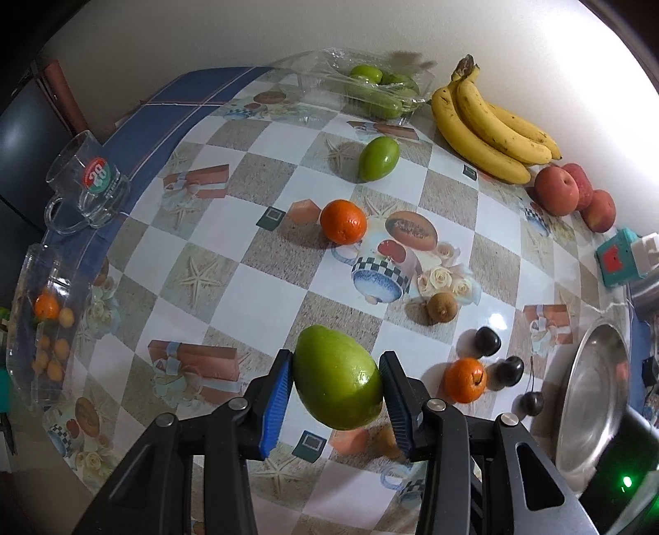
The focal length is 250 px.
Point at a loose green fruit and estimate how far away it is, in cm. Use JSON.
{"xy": [378, 159], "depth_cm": 21.9}
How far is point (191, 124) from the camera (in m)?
0.28
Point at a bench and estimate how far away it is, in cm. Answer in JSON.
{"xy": [264, 296], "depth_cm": 20.7}
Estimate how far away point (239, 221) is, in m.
0.23
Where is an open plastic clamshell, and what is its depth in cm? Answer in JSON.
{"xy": [367, 89], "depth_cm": 24.0}
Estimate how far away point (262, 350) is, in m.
0.19
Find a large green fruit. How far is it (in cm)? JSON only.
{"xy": [337, 377], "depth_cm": 9.5}
